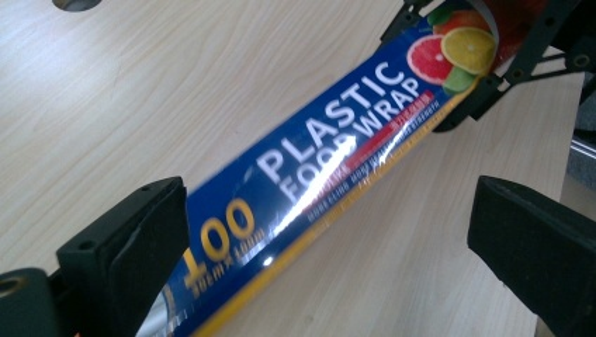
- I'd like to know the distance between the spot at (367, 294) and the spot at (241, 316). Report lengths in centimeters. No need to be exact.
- Approximately 9 centimeters
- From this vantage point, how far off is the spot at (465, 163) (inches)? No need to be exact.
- Approximately 11 inches
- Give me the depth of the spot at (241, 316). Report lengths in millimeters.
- Approximately 211 millimeters
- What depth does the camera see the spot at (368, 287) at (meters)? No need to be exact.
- Approximately 0.23 meters
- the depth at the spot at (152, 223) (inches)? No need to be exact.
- Approximately 3 inches
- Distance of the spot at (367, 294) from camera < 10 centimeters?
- No
